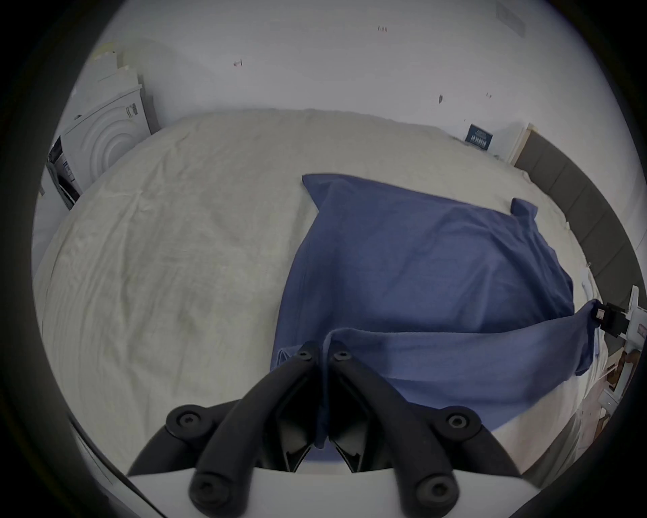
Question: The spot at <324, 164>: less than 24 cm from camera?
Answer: no

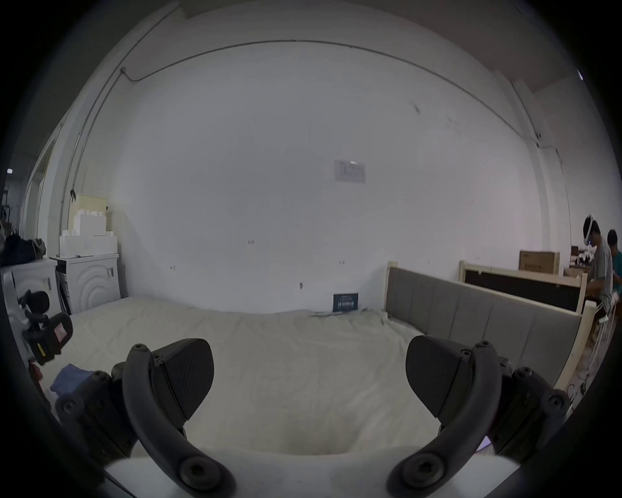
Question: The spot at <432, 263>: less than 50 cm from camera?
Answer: no

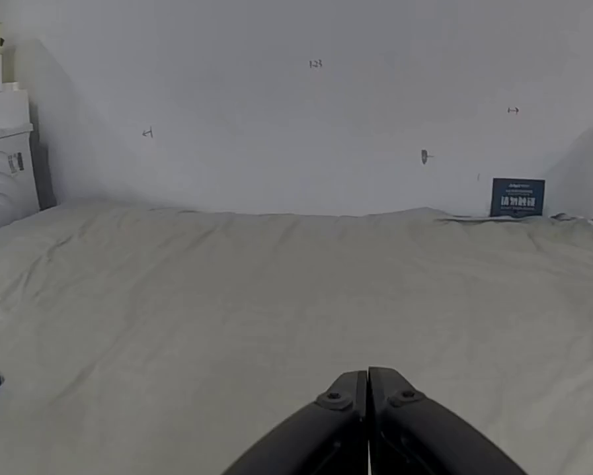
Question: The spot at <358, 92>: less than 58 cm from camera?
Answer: no

